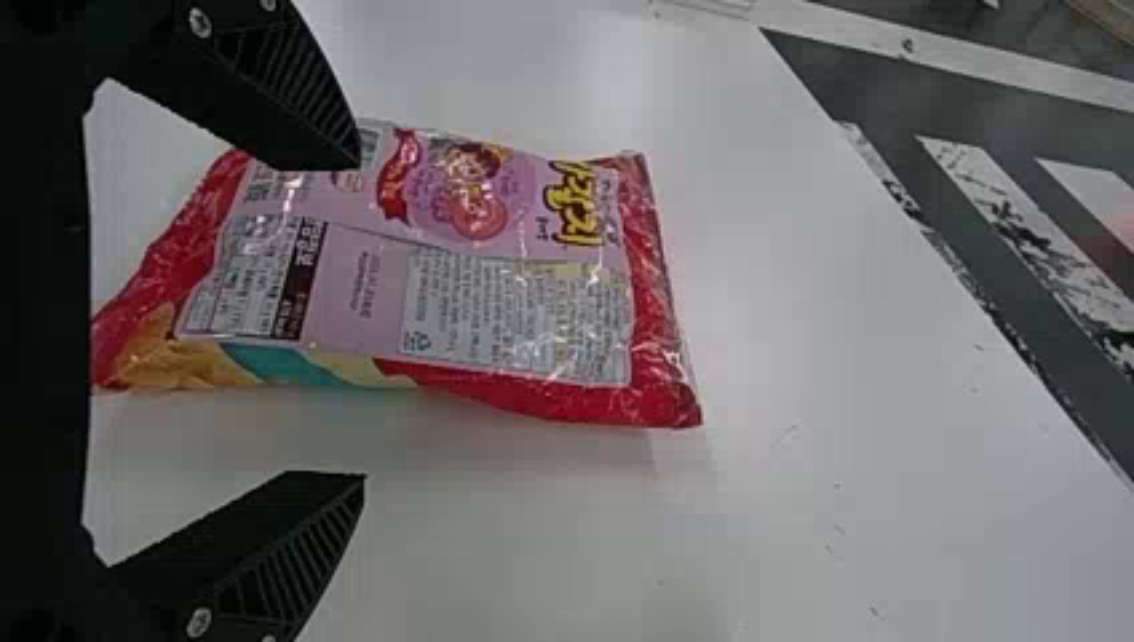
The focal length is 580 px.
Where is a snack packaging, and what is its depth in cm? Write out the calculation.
Position in the image: (450, 268)
Edge pixels: (148, 248), (668, 285)
Span in the image = √((668 - 148)² + (285 - 248)²) = 521 px
Actual span ≈ 23.2 cm
Depth = focal length × actual span / span in the image = 580 × 23.2 / 521 = 25.8 cm
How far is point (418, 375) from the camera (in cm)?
22.8
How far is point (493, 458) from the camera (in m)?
0.250
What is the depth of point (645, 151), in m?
0.441
